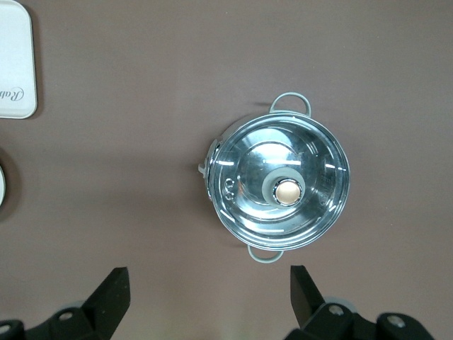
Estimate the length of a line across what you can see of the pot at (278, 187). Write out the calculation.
True size ≈ 23.8 cm
Edge pixels: (218, 216), (338, 142)
Apparent size = sqrt((338 - 218)^2 + (216 - 142)^2) = 141 px
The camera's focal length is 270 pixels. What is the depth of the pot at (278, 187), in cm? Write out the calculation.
Distance from the camera = focal length * true size / apparent size = 270 * 23.8 / 141 = 45.6 cm
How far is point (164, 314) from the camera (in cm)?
63.5
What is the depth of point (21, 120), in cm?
55.5
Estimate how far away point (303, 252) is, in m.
0.624
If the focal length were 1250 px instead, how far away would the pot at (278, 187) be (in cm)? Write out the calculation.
Distance from the camera = focal length * true size / apparent size = 1250 * 23.8 / 141 = 211.0 cm
